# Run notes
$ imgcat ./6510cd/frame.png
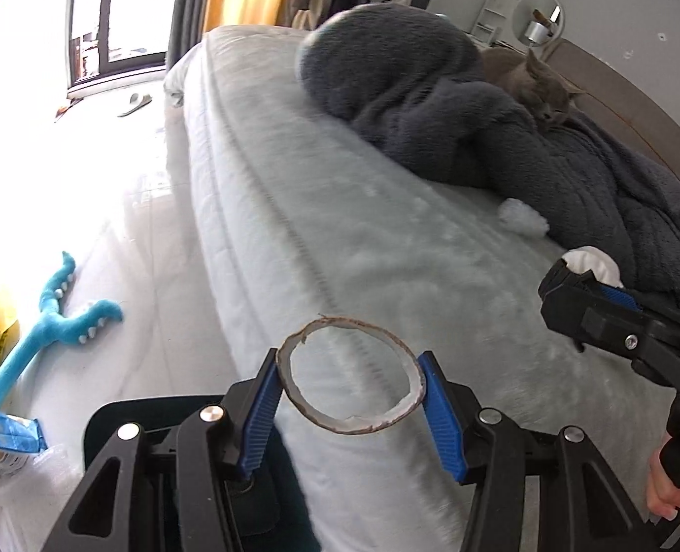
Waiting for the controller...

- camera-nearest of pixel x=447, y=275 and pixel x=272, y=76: pixel x=447, y=275
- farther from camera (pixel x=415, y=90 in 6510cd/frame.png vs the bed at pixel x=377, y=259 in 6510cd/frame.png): pixel x=415, y=90 in 6510cd/frame.png
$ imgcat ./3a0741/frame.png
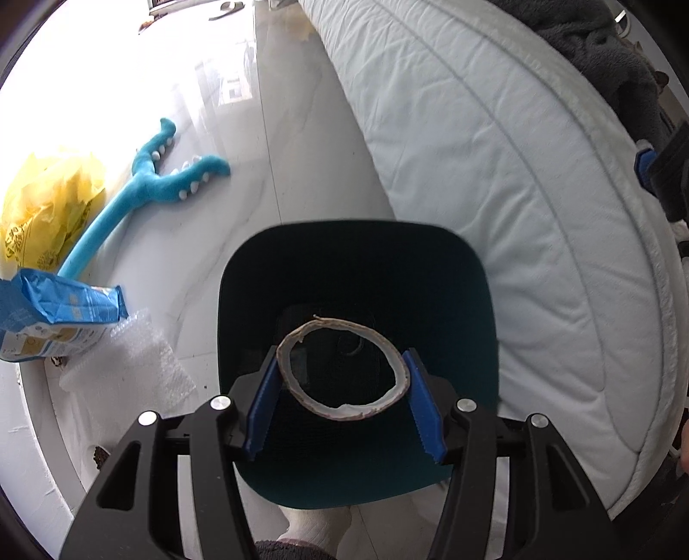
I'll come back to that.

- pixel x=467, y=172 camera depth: 188 mm
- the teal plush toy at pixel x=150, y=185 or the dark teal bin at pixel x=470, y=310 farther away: the teal plush toy
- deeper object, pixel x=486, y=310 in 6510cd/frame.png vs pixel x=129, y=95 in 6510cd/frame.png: pixel x=129, y=95 in 6510cd/frame.png
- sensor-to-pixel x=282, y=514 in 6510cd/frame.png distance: 372 mm
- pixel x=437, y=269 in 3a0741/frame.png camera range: 222 mm
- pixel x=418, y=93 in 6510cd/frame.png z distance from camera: 253 mm
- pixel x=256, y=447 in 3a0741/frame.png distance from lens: 66 mm
